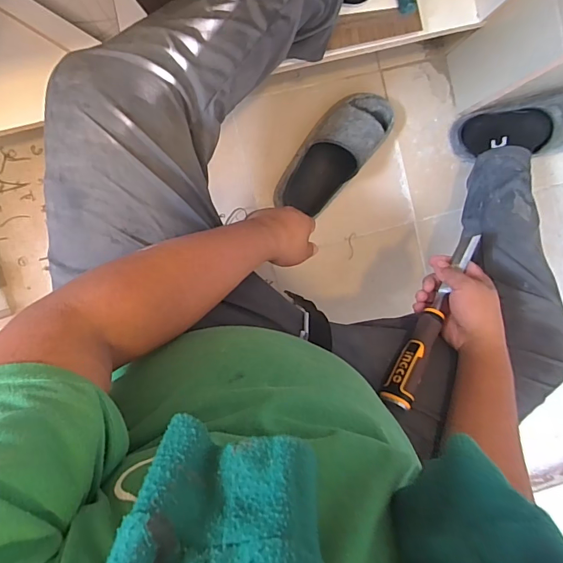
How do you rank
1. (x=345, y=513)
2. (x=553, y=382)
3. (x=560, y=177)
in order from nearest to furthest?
(x=345, y=513) → (x=553, y=382) → (x=560, y=177)

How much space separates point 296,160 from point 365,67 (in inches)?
9.31

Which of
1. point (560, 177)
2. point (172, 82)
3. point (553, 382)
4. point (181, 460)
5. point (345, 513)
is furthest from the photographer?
point (560, 177)

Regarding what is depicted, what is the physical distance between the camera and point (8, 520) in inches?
6.09

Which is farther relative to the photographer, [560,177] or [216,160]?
[560,177]

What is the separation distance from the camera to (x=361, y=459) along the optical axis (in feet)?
0.93

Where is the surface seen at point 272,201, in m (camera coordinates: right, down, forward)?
(-0.018, -0.153, 0.800)

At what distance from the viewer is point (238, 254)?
443 millimetres

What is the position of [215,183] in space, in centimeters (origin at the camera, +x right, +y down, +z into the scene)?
(-12.7, -18.8, 79.8)

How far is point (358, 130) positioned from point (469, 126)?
22.4cm

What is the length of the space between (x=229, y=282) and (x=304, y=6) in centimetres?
37.7

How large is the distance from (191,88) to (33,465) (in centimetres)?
41.1

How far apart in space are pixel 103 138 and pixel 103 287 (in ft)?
0.54

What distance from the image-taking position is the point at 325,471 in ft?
0.89

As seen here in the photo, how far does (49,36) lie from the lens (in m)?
0.59

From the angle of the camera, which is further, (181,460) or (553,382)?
(553,382)

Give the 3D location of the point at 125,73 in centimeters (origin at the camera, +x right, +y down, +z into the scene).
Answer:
(-15.8, -21.1, 41.8)

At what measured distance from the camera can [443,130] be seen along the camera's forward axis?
83.3 cm

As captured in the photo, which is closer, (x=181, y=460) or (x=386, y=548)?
(x=181, y=460)

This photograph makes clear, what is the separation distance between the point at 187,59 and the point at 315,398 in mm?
379

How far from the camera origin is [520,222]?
0.67 metres

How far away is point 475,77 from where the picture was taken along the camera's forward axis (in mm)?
760

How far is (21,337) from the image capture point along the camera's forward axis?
0.28 metres
